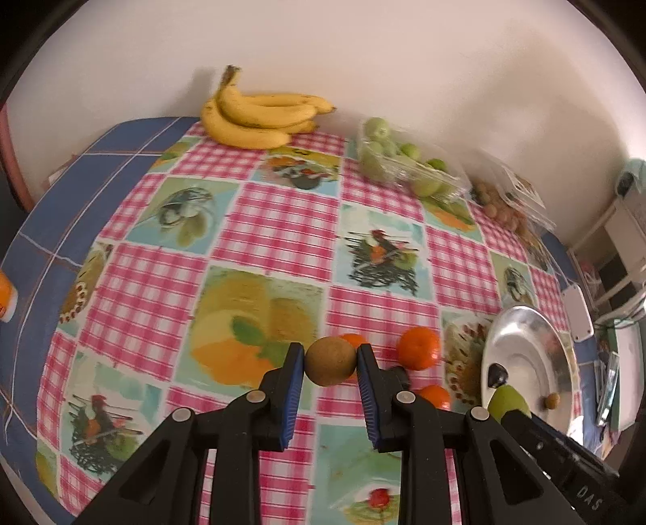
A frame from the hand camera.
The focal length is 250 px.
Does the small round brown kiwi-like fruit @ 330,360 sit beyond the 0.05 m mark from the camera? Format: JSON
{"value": true}
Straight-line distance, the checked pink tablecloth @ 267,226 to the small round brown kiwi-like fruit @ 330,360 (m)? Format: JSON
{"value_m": 0.194}
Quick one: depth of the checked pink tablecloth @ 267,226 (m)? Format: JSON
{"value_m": 0.260}
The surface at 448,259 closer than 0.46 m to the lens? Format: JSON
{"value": true}
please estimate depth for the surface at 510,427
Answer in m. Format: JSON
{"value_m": 0.109}
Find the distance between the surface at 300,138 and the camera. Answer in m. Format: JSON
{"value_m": 0.376}
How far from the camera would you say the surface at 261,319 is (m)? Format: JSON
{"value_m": 0.208}
